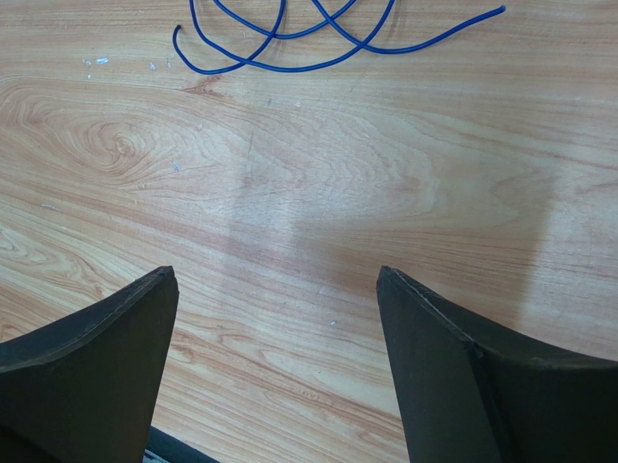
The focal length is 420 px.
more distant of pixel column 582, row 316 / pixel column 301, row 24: pixel column 301, row 24
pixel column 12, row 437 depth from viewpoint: 6 cm
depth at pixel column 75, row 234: 25 cm
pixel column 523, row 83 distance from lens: 15 cm
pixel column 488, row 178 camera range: 16 cm
